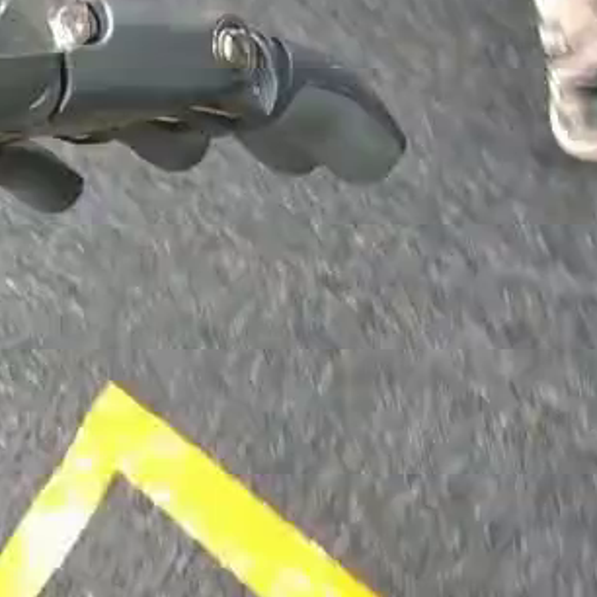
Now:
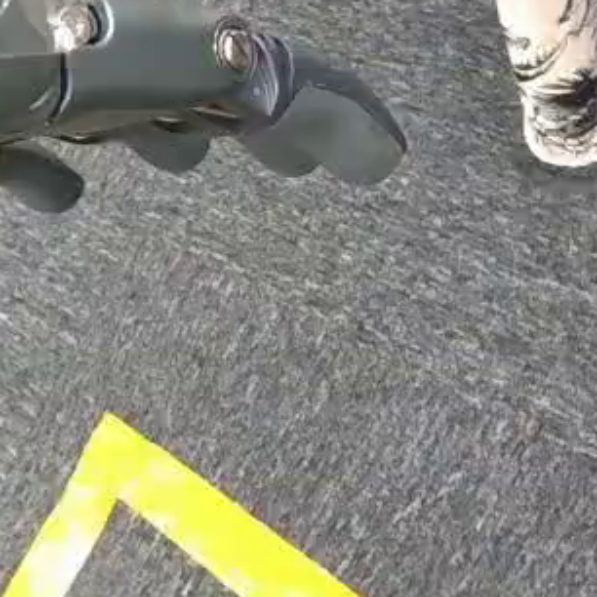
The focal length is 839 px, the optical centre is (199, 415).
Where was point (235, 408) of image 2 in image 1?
[239, 385]
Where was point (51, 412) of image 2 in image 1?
[55, 381]
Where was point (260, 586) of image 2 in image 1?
[254, 563]
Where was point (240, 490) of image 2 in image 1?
[240, 467]
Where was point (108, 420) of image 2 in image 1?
[111, 391]
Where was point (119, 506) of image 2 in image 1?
[118, 478]
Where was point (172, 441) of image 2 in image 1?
[174, 415]
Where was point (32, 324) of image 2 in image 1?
[39, 292]
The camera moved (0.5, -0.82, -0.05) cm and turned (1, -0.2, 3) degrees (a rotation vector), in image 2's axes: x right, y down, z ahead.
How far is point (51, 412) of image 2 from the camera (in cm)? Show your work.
Match in image 1: (55, 381)
Lens distortion: small
Corrected for the turn = (55, 381) rotated by (-1, 0.2, -3) degrees = (57, 403)
Parallax in y = 403 - 412 = -9 px, too small to triangulate
Depth by eye ≈ 76.4 cm
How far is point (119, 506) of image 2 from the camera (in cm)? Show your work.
Match in image 1: (118, 478)
Lens distortion: small
Corrected for the turn = (118, 478) rotated by (-1, 0.2, -3) degrees = (125, 497)
Parallax in y = 497 - 506 = -9 px, too small to triangulate
Depth by eye ≈ 71.1 cm
